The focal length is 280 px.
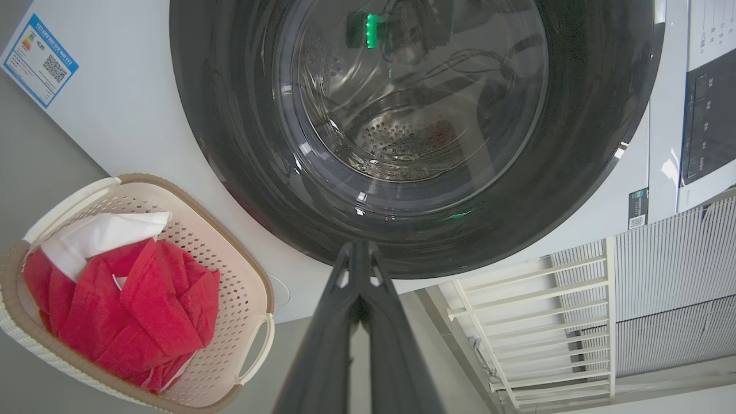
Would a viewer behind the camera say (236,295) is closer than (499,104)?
No

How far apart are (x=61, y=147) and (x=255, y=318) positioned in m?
0.39

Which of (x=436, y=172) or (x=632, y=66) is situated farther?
(x=436, y=172)

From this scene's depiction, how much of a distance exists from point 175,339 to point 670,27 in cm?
64.3

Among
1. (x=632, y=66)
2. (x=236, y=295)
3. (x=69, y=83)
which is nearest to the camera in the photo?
(x=632, y=66)

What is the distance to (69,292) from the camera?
311 mm

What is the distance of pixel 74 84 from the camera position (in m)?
0.34

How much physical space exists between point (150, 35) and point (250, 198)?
8.52 inches

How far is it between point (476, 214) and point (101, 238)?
48.8 cm

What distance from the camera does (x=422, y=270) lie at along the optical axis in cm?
41.7

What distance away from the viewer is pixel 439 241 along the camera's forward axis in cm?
41.7

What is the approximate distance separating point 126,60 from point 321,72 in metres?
0.23

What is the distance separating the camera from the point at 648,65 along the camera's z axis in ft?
0.77

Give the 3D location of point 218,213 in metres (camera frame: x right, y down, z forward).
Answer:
(-0.244, -0.008, 0.450)

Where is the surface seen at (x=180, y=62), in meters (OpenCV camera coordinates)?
(-0.209, -0.173, 0.301)

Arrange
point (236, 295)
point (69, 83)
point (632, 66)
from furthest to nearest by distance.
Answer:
point (236, 295) > point (69, 83) > point (632, 66)

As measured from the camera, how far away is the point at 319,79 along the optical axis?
0.35m

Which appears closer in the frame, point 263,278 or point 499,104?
point 499,104

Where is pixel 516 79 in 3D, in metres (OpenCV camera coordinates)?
(0.170, -0.159, 0.314)

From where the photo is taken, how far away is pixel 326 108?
37.6cm

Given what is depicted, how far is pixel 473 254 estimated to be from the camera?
39.6cm

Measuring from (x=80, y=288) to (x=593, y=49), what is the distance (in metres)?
0.61

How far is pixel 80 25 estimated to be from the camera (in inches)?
11.63
